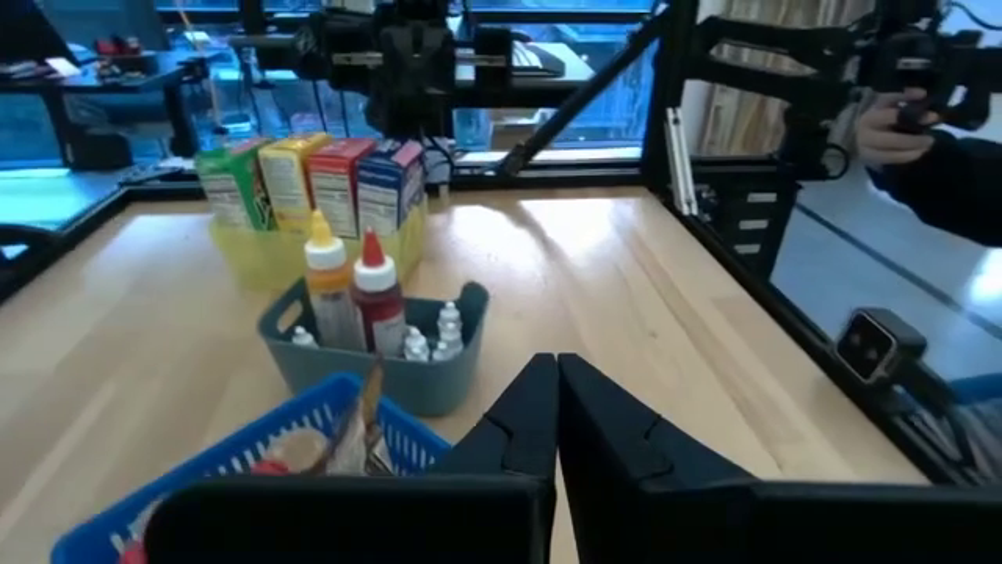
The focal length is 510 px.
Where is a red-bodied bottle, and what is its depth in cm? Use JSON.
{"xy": [378, 295], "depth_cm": 34.7}
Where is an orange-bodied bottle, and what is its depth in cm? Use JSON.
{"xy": [329, 268], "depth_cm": 37.0}
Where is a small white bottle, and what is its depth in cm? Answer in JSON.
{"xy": [304, 339], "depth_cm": 36.4}
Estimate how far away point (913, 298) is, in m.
2.098
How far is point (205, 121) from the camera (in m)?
2.278
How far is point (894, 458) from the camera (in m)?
0.340
